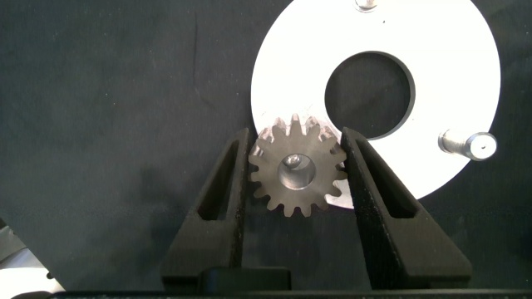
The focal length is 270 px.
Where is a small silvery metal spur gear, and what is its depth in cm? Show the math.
Pixel: (297, 175)
Endpoints: (260, 133), (324, 195)
Size in the image = √((324 − 260)² + (195 − 133)²) = 89 px
Physical size ≈ 3.7 cm
Depth = focal length × physical size / size in the image = 270 × 3.7 / 89 = 11.2 cm
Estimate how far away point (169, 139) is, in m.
0.178
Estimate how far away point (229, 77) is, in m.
0.165
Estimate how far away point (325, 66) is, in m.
0.150
